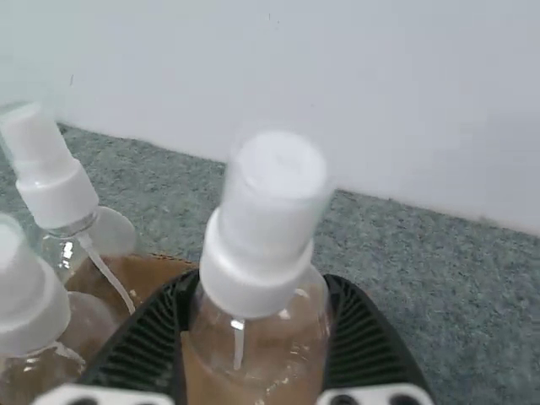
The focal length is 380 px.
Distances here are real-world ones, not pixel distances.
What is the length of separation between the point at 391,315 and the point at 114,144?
295mm

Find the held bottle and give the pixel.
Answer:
[261, 244]

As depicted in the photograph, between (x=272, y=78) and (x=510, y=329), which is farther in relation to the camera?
(x=272, y=78)

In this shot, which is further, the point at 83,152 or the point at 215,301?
the point at 83,152

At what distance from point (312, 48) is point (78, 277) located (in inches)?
7.81

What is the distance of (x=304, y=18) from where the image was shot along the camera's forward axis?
24.8 cm

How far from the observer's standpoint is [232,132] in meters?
0.324

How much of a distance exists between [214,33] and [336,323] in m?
0.242

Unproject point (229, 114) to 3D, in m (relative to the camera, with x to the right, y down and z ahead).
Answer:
(-0.040, -0.073, 0.313)

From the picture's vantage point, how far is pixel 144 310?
9.8 centimetres

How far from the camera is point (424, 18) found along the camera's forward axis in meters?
0.226

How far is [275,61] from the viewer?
10.72 inches

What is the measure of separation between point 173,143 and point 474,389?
0.972 feet

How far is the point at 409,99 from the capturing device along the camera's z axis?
25.7 centimetres

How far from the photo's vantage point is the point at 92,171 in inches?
13.48

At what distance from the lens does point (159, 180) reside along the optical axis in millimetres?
334

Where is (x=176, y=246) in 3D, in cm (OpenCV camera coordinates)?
(-7.4, 3.2, 27.8)
